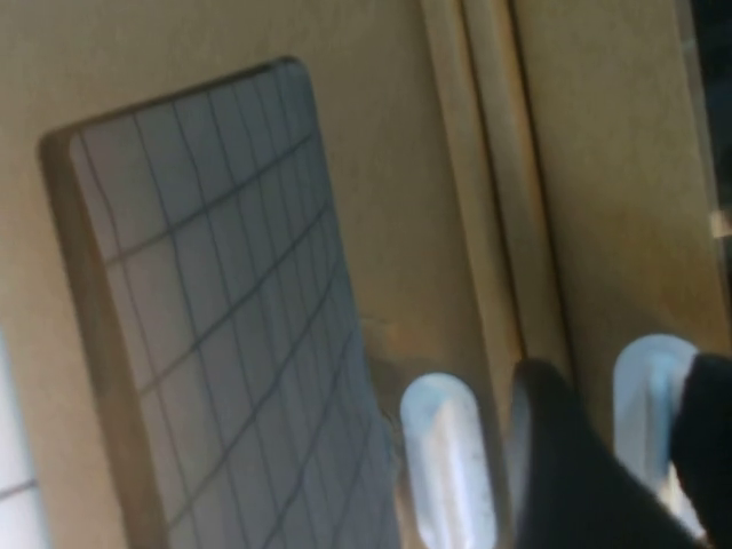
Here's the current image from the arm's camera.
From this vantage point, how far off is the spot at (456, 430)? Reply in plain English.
Roughly 13.8 cm.
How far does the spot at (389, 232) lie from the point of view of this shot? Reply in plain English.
13.8 cm.
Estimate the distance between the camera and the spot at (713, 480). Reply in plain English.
10.9 cm.
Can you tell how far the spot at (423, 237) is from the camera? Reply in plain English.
Looks like 13.5 cm.
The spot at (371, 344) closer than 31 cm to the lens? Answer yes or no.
yes
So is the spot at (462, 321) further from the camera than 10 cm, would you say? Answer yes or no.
yes
